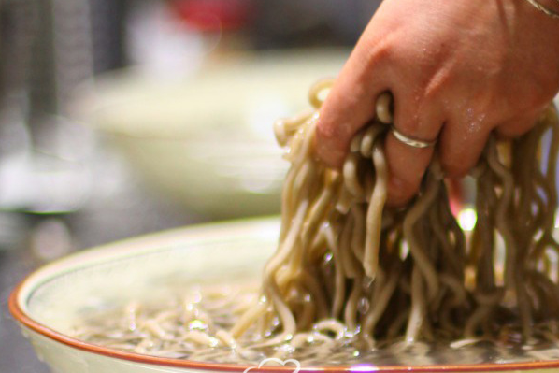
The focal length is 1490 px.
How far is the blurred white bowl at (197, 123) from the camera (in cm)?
213.5
